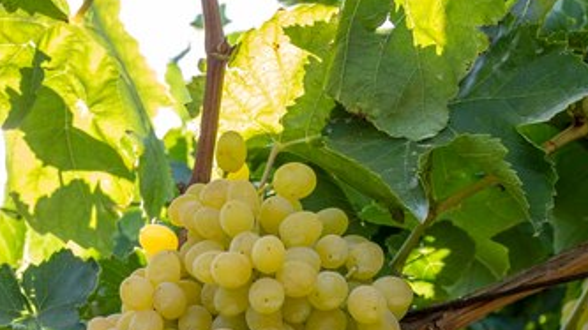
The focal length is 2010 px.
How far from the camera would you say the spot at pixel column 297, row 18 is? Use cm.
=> 97.2 centimeters
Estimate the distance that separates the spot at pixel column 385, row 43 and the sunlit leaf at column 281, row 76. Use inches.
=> 2.6 inches
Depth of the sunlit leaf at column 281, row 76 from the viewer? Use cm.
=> 98.3 centimeters
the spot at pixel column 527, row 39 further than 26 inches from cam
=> yes
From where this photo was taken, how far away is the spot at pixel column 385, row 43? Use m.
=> 0.940 meters
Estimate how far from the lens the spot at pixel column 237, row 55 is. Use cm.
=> 97.3 centimeters
